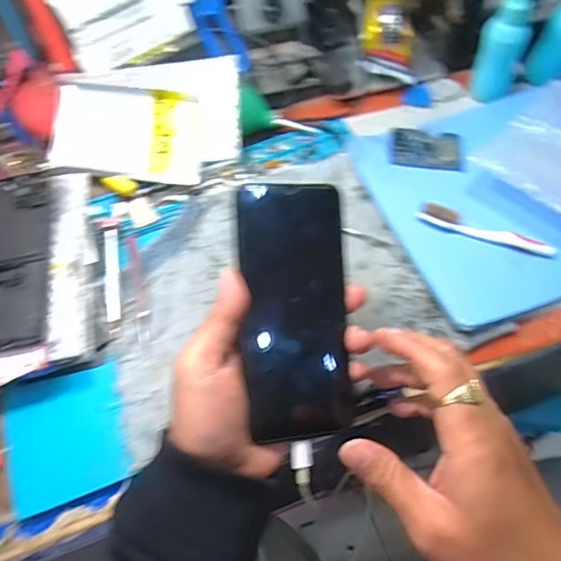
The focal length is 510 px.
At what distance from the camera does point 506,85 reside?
0.499 m

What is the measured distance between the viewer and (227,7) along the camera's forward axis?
1.738 feet

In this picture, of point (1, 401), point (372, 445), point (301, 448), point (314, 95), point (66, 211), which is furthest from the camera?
point (314, 95)

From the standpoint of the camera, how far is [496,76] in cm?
49.0

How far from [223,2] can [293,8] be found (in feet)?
0.237

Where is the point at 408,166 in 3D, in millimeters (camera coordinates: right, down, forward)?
(114, -101, 455)

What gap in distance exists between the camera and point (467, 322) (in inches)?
14.76

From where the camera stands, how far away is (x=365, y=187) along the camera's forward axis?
0.449 meters

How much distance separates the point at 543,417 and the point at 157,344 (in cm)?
44.5

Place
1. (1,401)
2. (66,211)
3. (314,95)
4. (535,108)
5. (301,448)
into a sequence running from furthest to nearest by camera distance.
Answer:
(314,95)
(535,108)
(66,211)
(1,401)
(301,448)

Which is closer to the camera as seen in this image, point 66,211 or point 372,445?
point 372,445

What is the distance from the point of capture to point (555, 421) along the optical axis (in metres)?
0.572

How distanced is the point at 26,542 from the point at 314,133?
1.305 feet

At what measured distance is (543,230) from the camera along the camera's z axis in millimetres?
421

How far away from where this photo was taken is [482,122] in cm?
46.6

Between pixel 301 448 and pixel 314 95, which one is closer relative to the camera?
pixel 301 448

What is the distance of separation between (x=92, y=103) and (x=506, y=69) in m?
0.389

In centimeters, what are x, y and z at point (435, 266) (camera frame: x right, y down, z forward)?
(12.0, -1.1, 39.8)

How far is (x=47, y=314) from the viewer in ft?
1.215

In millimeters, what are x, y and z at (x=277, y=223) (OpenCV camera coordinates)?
(-2, -36, 322)

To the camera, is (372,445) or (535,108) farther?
(535,108)

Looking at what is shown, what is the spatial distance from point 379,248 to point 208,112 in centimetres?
19.3

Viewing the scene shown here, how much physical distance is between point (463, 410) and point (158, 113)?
35.3cm
